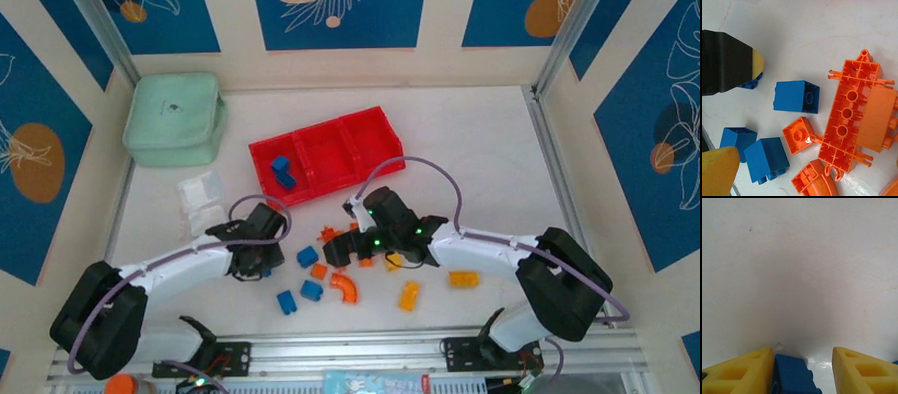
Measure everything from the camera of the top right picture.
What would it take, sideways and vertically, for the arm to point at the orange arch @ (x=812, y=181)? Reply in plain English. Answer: Aligning the claw with the orange arch @ (x=812, y=181) in the gripper's own frame takes 5 millimeters left and 68 millimeters down.
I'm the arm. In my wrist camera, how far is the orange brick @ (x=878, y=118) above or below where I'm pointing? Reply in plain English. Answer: Measured in the wrist cam image, the orange brick @ (x=878, y=118)'s vertical distance from the end effector's aim line is 5 millimeters up.
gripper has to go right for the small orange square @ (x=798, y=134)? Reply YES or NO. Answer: NO.
